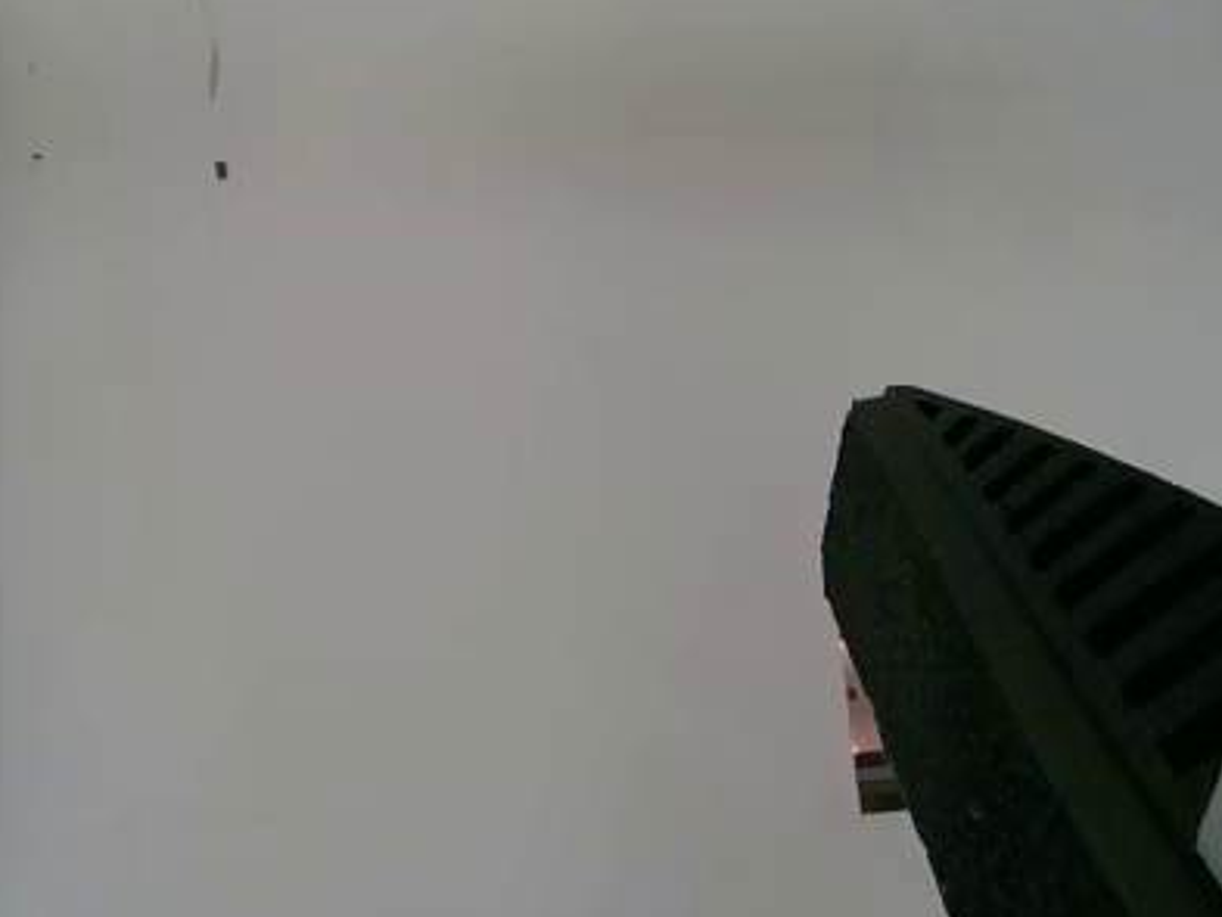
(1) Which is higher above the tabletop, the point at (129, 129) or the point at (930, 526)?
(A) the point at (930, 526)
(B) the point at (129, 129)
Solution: (A)
